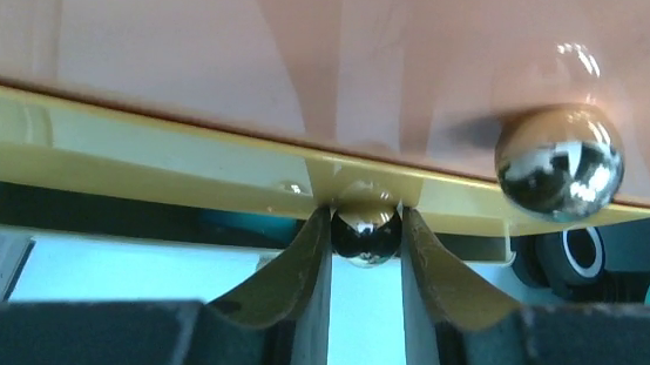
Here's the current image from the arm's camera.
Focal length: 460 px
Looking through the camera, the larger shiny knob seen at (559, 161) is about 3 in away.
